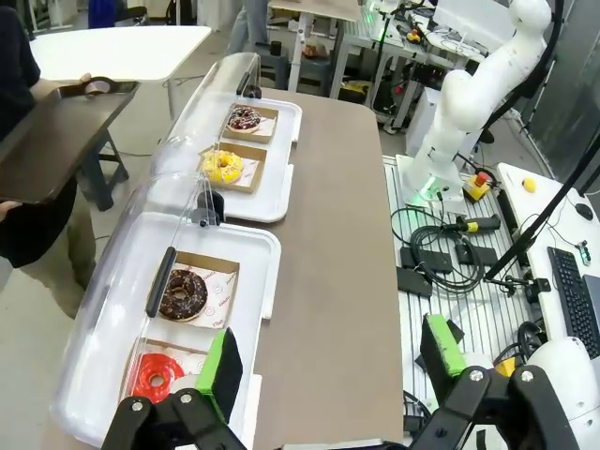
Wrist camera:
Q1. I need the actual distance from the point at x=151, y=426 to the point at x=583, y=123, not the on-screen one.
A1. 358 centimetres

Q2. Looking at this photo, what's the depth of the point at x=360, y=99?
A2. 256 centimetres

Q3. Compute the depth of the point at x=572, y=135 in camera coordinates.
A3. 240 centimetres

